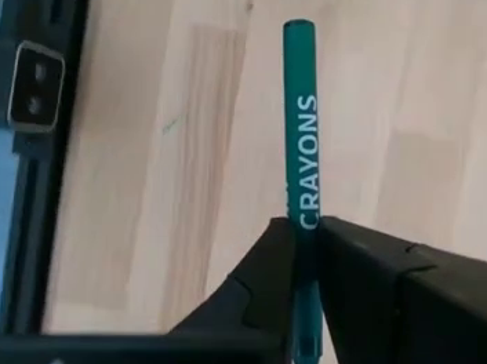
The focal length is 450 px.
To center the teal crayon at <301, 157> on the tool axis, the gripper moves 0.1 inches left and 0.9 inches up.
